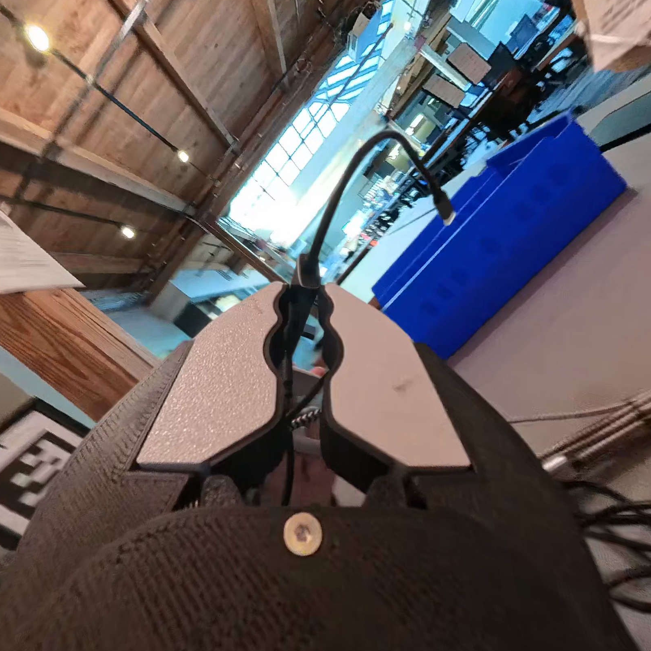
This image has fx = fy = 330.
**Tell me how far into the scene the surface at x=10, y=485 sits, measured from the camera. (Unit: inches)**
23.5 in from the camera.

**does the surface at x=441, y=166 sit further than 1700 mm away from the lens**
yes

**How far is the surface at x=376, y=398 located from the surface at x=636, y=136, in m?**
They're about 0.582 m apart.

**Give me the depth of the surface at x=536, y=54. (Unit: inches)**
Looks like 149.7 in.

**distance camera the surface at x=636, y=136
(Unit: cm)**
About 43.2 cm from the camera.

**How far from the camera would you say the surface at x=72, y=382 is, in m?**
It's roughly 0.846 m from the lens.

